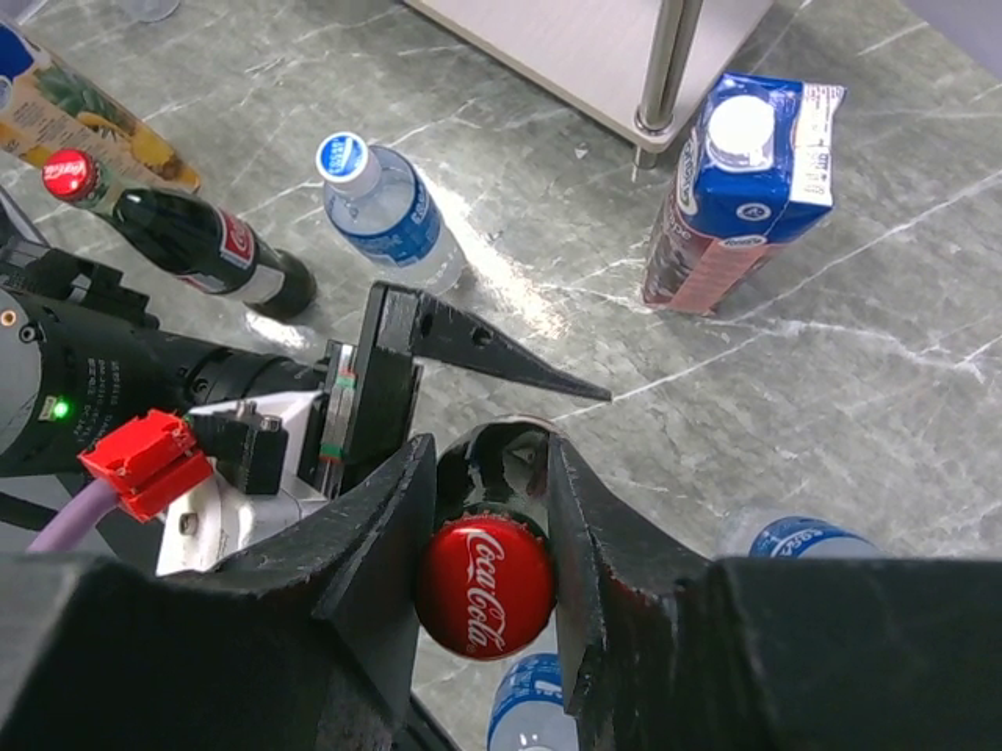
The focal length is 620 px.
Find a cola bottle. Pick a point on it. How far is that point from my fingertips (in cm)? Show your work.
Where the fingertips would meet: at (490, 448), depth: about 14.9 cm
Cola bottle: at (193, 241), depth: about 39.0 cm
Ahead = object depth - fingertip depth = 39.0 - 14.9 = 24.1 cm
Right of the fingertips: about -19.8 cm
Down from the fingertips: about -10.2 cm
Distance = sqrt(ahead^2 + right^2 + down^2) = sqrt(24.1^2 + (-19.8)^2 + (-10.2)^2) = 32.8 cm
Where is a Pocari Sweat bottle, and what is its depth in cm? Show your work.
Pixel: (378, 199)
Edges: (355, 246), (421, 180)
Size in the image = sqrt((421 - 355)^2 + (246 - 180)^2) = 93 px
Real size: about 5.9 cm
Distance = focal length * real size / size in the image = 620 * 5.9 / 93 = 39.3 cm
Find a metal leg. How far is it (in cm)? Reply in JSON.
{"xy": [669, 82], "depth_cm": 40.8}
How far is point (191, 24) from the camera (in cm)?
59.6
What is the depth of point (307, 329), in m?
0.548
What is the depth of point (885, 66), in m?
0.521
